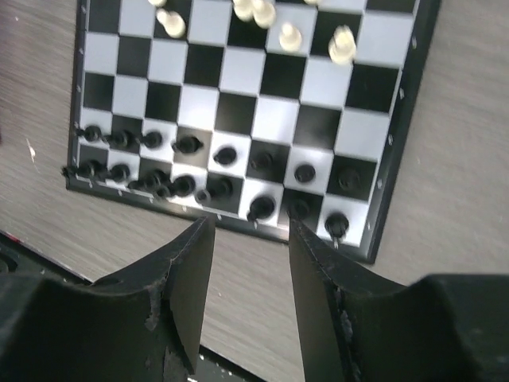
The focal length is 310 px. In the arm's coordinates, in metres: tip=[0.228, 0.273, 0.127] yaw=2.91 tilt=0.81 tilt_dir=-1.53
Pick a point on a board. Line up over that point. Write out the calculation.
Board: at (221, 87)
Where the gripper would land: (285, 201)
Error right in the image ≈ -0.050 m
Error up in the image ≈ 0.087 m
Image right, in the arm's axes = (cos(yaw), sin(yaw)) = (cos(2.91), sin(2.91)) = (-0.973, 0.230)
Image up, in the arm's axes = (-sin(yaw), cos(yaw)) = (-0.230, -0.973)
Move = error right × image right + error up × image up = -0.050 × (-0.973, 0.230) + 0.087 × (-0.230, -0.973) = (0.029, -0.096) m
Goal = tip + move = (0.228, 0.273) + (0.029, -0.096) = (0.257, 0.177) m
Length of the move = √(0.029² + (-0.096)²) = 0.100 m
Lined up before the move (within 0.02 m)? 0.100 ≥ 0.02, so no
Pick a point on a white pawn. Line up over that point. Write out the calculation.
White pawn: at (290, 37)
Where the gripper would land: (285, 201)
Error right in the image ≈ 0.003 m
Error up in the image ≈ 0.117 m
Image right, in the arm's axes = (cos(yaw), sin(yaw)) = (cos(2.91), sin(2.91)) = (-0.973, 0.230)
Image up, in the arm's axes = (-sin(yaw), cos(yaw)) = (-0.230, -0.973)
Move = error right × image right + error up × image up = 0.003 × (-0.973, 0.230) + 0.117 × (-0.230, -0.973) = (-0.030, -0.113) m
Goal = tip + move = (0.228, 0.273) + (-0.030, -0.113) = (0.198, 0.160) m
Length of the move = √((-0.030)² + (-0.113)²) = 0.117 m
Lined up before the move (within 0.02 m)? 0.117 ≥ 0.02, so no
